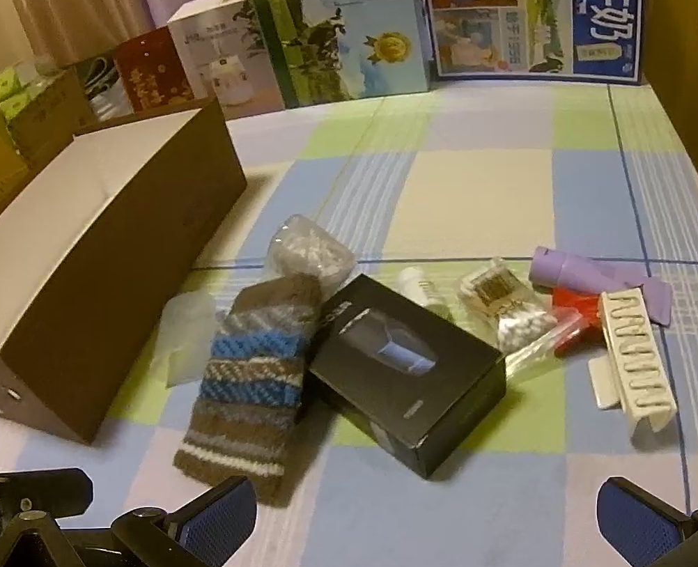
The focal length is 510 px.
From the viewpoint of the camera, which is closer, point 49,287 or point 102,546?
point 102,546

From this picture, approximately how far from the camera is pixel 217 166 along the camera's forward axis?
0.523 m

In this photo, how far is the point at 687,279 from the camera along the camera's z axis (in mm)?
347

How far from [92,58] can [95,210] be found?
3.871 feet

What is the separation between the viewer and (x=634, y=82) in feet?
1.902

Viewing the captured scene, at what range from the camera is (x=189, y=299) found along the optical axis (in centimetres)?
43.2

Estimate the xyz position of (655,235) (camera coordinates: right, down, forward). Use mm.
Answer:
(255, -48, 387)

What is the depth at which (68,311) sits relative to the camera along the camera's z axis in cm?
35.5

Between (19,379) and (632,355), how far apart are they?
15.77 inches

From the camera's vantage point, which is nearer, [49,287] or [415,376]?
[415,376]

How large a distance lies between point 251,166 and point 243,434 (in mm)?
388

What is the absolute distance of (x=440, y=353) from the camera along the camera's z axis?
0.302 meters

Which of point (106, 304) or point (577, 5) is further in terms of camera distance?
point (577, 5)

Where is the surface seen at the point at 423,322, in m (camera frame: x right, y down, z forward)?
(0.046, 0.024, 0.323)

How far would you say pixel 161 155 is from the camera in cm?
44.3

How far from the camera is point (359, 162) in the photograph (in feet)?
1.849

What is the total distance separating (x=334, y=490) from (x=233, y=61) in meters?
0.587

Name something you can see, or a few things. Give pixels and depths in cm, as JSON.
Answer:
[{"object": "white clip rack", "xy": [637, 361], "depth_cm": 26.2}, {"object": "sleeve", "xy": [251, 386], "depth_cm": 31.8}, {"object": "black carton", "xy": [407, 372], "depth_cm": 29.8}, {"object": "purple tube", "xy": [568, 267], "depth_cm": 35.4}]
